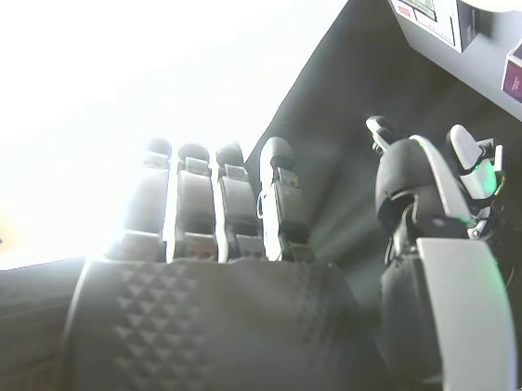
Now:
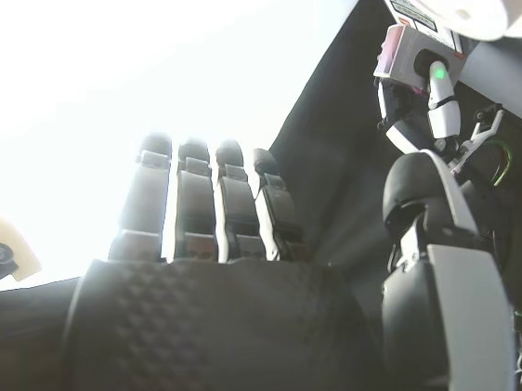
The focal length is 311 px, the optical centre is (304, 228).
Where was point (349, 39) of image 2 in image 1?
[344, 31]
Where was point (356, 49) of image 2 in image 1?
[350, 42]
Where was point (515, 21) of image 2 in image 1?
out of view
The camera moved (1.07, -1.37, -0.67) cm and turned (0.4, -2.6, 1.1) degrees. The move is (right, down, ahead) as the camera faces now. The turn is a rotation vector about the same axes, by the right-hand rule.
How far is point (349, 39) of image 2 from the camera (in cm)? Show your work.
In image 1: (344, 31)
Lens distortion: small
Corrected for the turn = (344, 31) rotated by (-0.4, 2.6, -1.1) degrees = (354, 32)
Disparity in y = 32 - 39 = -7 px, too small to triangulate
Depth by eye: about 70.4 cm
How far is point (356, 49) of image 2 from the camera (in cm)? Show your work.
In image 1: (350, 42)
Lens distortion: small
Corrected for the turn = (350, 42) rotated by (-0.4, 2.6, -1.1) degrees = (361, 43)
Disparity in y = 43 - 49 = -6 px, too small to triangulate
Depth by eye: about 71.4 cm
